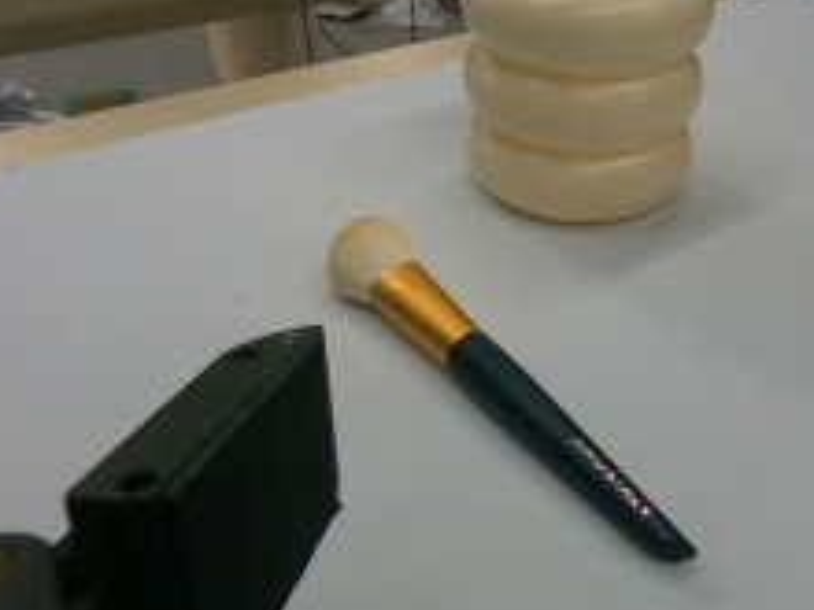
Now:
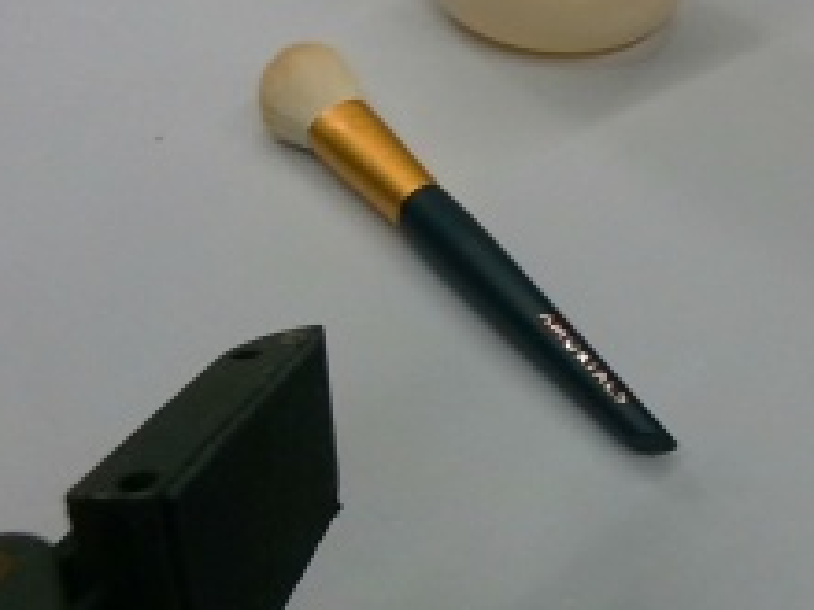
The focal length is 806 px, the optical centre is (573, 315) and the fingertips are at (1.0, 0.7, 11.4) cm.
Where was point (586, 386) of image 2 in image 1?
[613, 500]
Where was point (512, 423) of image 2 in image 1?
[547, 535]
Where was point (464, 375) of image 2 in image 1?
[503, 493]
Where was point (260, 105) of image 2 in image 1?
[329, 268]
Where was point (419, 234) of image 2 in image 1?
[465, 374]
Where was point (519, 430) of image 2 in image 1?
[553, 541]
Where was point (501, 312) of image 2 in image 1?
[536, 438]
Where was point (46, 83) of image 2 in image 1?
[147, 253]
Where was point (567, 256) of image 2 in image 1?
[595, 392]
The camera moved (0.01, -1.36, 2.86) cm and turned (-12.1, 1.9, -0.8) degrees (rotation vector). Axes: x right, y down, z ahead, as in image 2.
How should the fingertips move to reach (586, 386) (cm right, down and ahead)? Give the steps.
Match in image 1: (613, 500)
Lens distortion: small
Without the rotation = (613, 500) rotated by (12.1, -1.9, 0.8) degrees = (584, 327)
Shift in y = 327 − 386 = -59 px
Pixels from centre = 327 − 315 = 12 px
Depth = (focal length × move down − pixels from centre × move ahead) / shift = (806 × (-1.36) − 12 × 2.86) / (-59) = (-1096.16 − 34.32) / (-59) = -1130.48 / (-59) = 19.2 cm
Right of the camera = (x − centre x) × depth / focal length = (586 − 573) × 19.2 / 806 = 0.3 cm
Down from the camera = (y − centre y) × depth / focal length = (386 − 315) × 19.2 / 806 = 1.7 cm
From the fingertips = (right, down, depth) − fingertips = (0.3, 1.7, 19.2) − (1.0, 0.7, 11.4) = (-0.7, 1.0, 7.8) cm
Between the fingers? no
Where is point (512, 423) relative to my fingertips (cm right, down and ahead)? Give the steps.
Match in image 1: (547, 535)
Lens distortion: small
Without the rotation = (547, 535) rotated by (12.1, -1.9, 0.8) degrees = (520, 359)
Shift in y = 359 − 423 = -64 px
Pixels from centre = 359 − 315 = 44 px
Depth = (focal length × move down − pixels from centre × move ahead) / shift = (806 × (-1.36) − 44 × 2.86) / (-64) = (-1096.16 − 125.84) / (-64) = -1222 / (-64) = 19.1 cm
Right of the camera = (x − centre x) × depth / focal length = (512 − 573) × 19.1 / 806 = -1.4 cm
Down from the camera = (y − centre y) × depth / focal length = (423 − 315) × 19.1 / 806 = 2.6 cm
From the fingertips = (right, down, depth) − fingertips = (-1.4, 2.6, 19.1) − (1.0, 0.7, 11.4) = (-2.4, 1.9, 7.7) cm
Between the fingers? no
